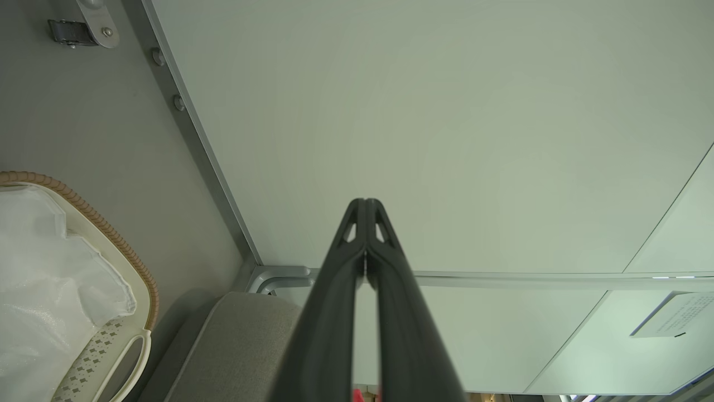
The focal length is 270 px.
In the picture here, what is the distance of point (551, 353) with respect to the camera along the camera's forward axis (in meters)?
1.001

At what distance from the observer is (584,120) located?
51.0cm

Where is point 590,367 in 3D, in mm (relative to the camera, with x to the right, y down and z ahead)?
(912, 691, 1008)

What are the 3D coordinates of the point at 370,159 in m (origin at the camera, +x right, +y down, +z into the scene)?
(0.029, -0.073, 0.624)

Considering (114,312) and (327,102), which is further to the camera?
(327,102)

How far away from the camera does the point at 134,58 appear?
0.520 metres

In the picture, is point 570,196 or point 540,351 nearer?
point 570,196

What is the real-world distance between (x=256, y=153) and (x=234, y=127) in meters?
0.075

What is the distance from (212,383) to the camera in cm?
48.4

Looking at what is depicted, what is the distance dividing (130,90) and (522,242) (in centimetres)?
96.6

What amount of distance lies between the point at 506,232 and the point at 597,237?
227 millimetres

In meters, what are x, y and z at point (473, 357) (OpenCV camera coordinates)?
(0.462, 0.662, 1.067)

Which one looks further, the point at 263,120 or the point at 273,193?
the point at 273,193

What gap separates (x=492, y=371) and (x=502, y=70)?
1216 mm

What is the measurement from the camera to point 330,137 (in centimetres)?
59.9

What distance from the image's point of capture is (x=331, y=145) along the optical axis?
61.0 centimetres

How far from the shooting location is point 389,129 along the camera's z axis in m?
0.574

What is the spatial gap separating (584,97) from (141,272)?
2.612ft

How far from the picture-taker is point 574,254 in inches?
28.07

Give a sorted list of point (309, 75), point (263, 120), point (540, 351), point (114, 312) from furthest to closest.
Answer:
point (540, 351), point (263, 120), point (309, 75), point (114, 312)

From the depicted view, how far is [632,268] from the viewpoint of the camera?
27.76 inches

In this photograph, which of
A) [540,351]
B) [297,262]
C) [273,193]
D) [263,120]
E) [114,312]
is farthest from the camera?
[540,351]

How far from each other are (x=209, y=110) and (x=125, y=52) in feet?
0.581
